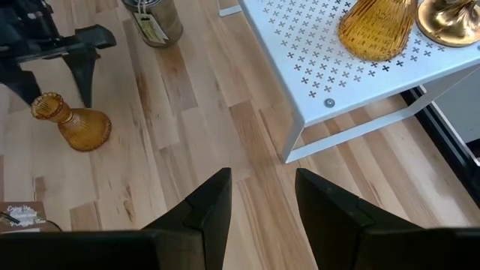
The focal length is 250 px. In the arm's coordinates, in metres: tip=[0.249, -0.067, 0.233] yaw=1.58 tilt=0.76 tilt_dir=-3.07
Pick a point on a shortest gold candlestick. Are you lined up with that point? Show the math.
Shortest gold candlestick: at (84, 124)
Going straight down, the gripper lands at: (263, 219)
Gap right in the picture: about -0.264 m
Gap up in the picture: about 0.133 m
Picture right, in the arm's axes = (cos(yaw), sin(yaw)) = (cos(1.58), sin(1.58)) = (-0.009, 1.000)
Picture up, in the arm's axes = (-sin(yaw), cos(yaw)) = (-1.000, -0.009)
Move = gap right * picture right + gap up * picture up = -0.264 * (-0.009, 1.000) + 0.133 * (-1.000, -0.009) = (-0.131, -0.265) m
Goal = tip + move = (0.249, -0.067) + (-0.131, -0.265) = (0.118, -0.332) m
Distance to move = sqrt((-0.131)^2 + (-0.265)^2) = 0.296 m
Lined up (within 0.02 m)? 0.296 >= 0.02, so no
